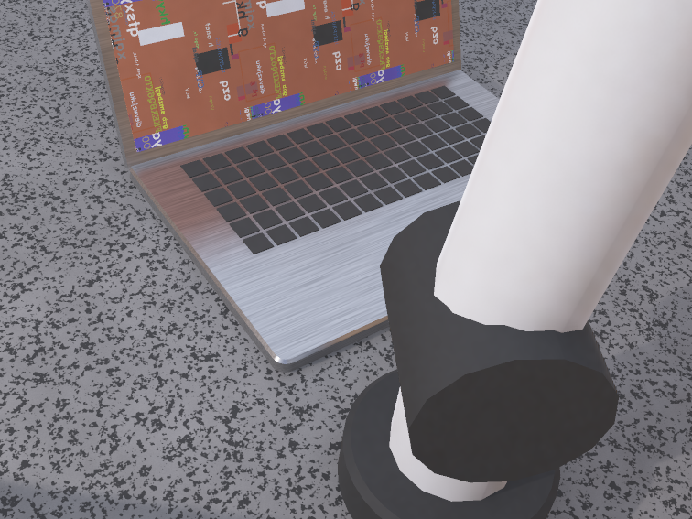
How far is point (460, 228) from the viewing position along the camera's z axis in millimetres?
336

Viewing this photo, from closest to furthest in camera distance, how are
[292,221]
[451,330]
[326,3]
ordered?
[451,330], [292,221], [326,3]

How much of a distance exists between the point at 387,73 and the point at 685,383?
0.36m

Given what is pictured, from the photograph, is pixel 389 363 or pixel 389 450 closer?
pixel 389 450

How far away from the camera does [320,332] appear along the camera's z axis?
1.726 ft

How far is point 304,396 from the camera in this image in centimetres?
50.3

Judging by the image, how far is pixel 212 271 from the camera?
555 mm

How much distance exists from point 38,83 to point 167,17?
17.4cm

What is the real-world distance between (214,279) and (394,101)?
0.27 meters

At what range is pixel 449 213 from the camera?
38.9 cm

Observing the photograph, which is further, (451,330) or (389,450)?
(389,450)

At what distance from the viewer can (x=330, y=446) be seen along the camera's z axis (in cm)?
48.0

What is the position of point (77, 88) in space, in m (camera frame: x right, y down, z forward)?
(-0.231, -0.147, 0.715)

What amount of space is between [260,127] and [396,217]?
0.481ft

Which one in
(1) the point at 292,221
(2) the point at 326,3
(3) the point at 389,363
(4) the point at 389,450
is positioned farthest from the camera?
(2) the point at 326,3

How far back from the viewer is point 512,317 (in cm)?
33.2

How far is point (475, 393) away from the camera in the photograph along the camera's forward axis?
1.100 feet

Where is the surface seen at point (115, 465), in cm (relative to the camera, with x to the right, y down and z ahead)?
(-12.6, 11.3, 45.6)

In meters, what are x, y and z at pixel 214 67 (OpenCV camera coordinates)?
(-0.101, -0.148, 0.640)

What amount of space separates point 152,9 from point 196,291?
0.21 metres

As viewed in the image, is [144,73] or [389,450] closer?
[389,450]

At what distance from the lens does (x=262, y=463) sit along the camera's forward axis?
467mm

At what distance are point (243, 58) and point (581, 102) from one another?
42.6 centimetres
